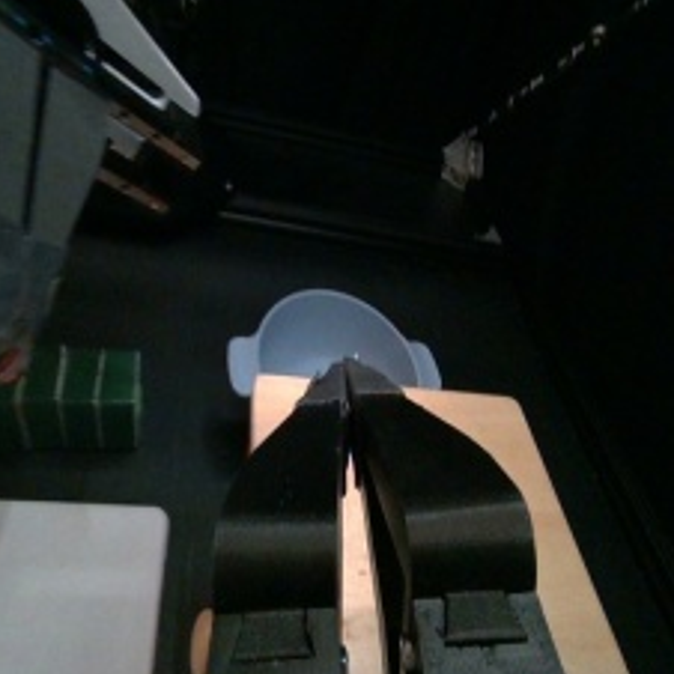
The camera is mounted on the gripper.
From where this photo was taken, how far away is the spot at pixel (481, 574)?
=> 73mm
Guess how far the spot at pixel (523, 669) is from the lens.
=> 66mm
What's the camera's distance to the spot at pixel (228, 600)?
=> 72mm
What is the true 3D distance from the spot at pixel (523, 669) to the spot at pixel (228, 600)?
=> 44mm
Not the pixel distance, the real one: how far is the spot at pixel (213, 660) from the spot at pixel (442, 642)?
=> 34mm
